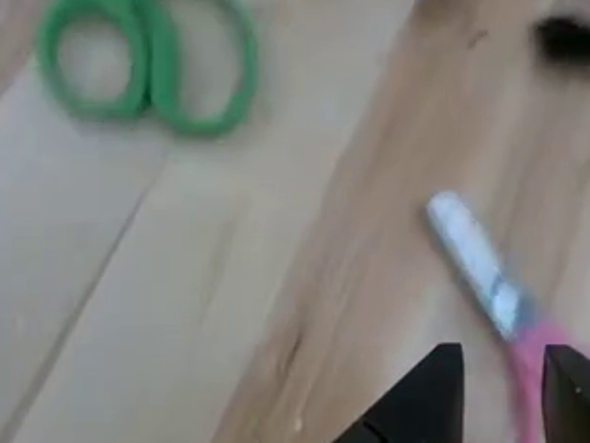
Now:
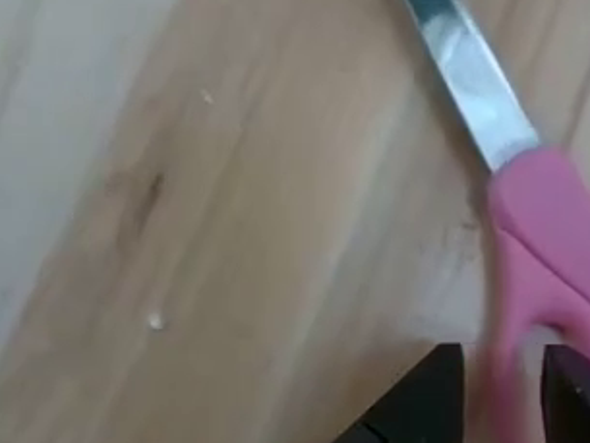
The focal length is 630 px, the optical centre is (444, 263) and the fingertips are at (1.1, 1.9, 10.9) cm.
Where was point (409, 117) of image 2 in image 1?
[446, 302]
